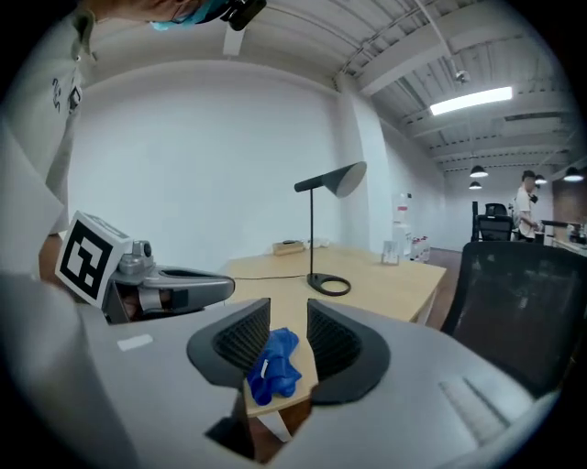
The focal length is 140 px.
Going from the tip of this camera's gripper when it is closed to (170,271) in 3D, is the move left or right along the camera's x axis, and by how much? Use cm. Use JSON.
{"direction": "left", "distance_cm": 14.2}

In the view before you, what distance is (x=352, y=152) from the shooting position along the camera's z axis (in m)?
1.33

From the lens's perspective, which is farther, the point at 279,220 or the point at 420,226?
the point at 420,226

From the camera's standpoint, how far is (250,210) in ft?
3.52

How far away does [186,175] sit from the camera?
2.809ft

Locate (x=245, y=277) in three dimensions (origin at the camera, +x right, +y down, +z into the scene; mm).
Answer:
(-245, 245, 691)

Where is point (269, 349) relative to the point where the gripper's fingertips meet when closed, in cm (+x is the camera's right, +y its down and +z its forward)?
(-3.6, 17.6, 11.0)

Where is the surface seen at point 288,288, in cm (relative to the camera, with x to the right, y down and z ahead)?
(-1.4, 24.6, 56.8)

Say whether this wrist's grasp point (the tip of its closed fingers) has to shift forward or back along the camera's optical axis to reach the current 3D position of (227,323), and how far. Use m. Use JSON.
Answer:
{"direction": "back", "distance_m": 0.049}

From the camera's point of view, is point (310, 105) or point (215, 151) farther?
point (310, 105)

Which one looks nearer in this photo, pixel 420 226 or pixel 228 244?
pixel 228 244

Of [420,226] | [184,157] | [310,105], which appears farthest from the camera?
[420,226]

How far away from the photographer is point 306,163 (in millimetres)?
1244

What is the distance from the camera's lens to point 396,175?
76.48 inches

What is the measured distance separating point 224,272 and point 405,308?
1129mm

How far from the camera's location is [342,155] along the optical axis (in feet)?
4.65

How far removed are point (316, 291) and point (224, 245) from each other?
2.621 feet

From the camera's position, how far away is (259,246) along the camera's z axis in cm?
111.5

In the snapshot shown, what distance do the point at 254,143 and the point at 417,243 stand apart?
9.862ft

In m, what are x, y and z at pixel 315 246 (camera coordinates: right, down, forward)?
(0.210, 0.144, 1.225)

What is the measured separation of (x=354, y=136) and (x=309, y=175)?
71.4 centimetres

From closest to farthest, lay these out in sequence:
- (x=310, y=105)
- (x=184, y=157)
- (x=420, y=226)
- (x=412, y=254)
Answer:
(x=184, y=157)
(x=310, y=105)
(x=412, y=254)
(x=420, y=226)

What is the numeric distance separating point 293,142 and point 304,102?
57.8cm

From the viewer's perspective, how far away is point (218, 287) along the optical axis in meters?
0.14

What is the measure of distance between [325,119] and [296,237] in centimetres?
136.9

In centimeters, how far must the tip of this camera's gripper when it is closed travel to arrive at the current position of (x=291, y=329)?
31.0

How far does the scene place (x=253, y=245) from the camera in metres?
1.10
